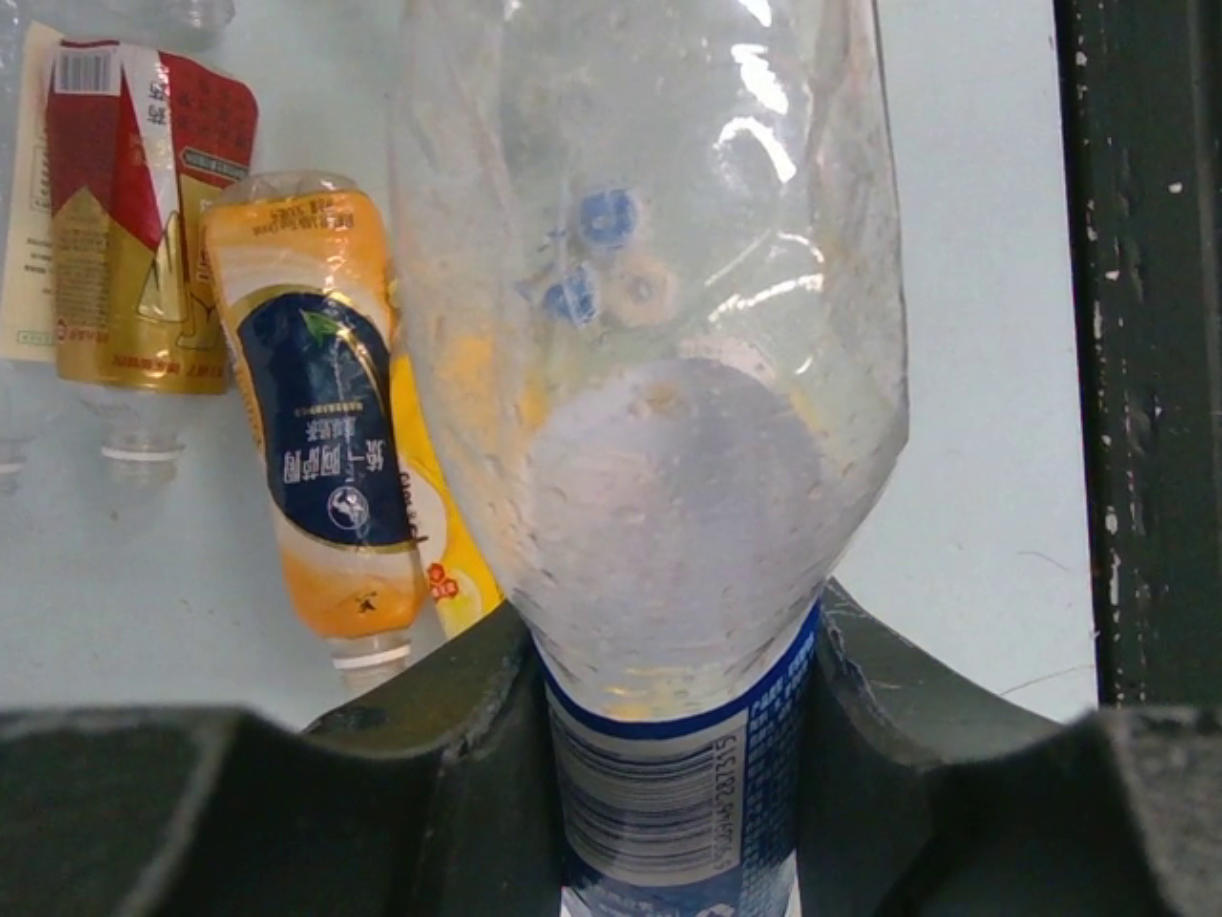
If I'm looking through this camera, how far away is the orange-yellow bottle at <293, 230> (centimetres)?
32.5 cm
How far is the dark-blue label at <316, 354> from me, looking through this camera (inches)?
12.7 in
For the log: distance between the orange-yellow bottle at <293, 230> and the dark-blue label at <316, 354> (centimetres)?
5.1 cm
